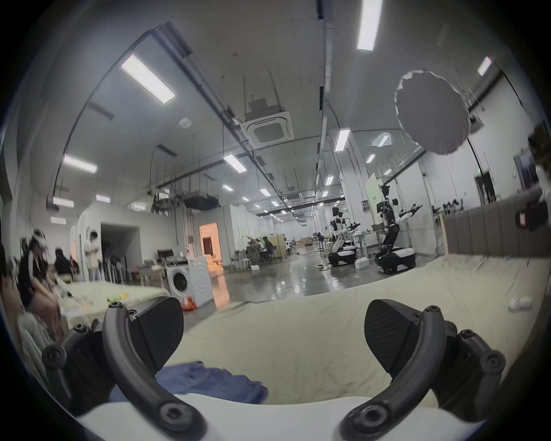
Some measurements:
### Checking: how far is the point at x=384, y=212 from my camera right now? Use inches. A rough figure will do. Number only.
97

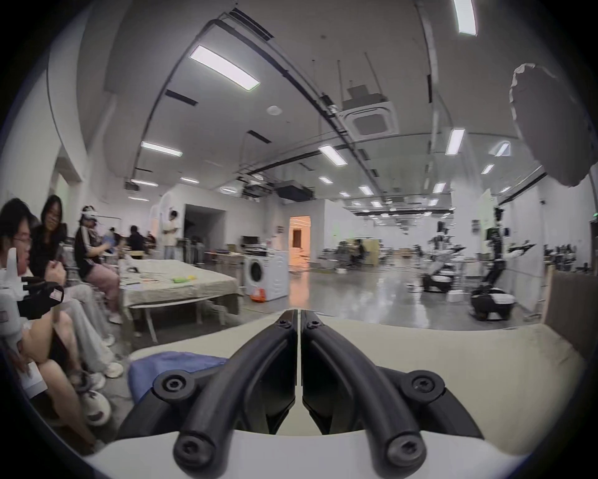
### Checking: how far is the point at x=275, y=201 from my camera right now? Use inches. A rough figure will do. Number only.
326

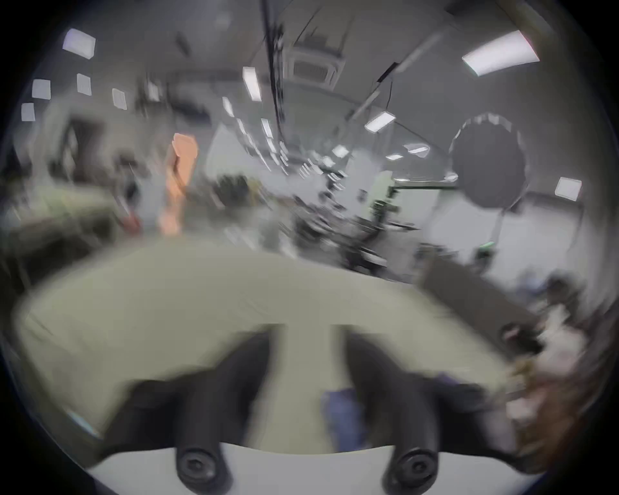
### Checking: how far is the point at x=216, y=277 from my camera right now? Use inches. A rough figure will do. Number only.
26

